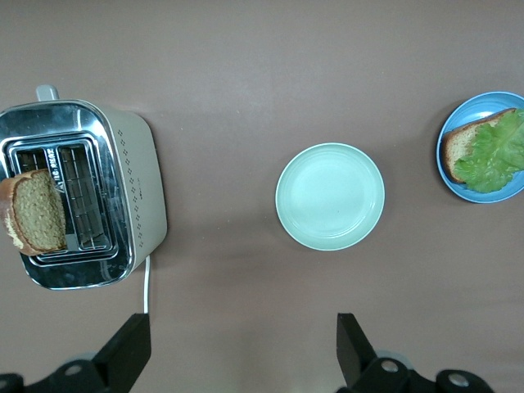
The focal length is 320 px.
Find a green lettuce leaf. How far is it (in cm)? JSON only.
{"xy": [496, 151], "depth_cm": 55.2}
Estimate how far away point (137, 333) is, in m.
0.135
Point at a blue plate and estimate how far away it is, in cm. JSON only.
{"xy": [482, 196], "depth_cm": 58.6}
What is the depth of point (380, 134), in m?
0.580
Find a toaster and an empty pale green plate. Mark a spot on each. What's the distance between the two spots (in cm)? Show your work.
Toaster: at (138, 187), depth ≈ 46.3 cm
Empty pale green plate: at (331, 196), depth ≈ 59.3 cm
Difference in the image plane ≈ 30.9 cm
Depth difference = 59.3 − 46.3 = 13.0 cm
Straight-line distance = √(difference in the image plane² + depth difference²) = √(30.9² + 13.0²) = 33.5 cm
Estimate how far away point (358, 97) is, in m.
0.568
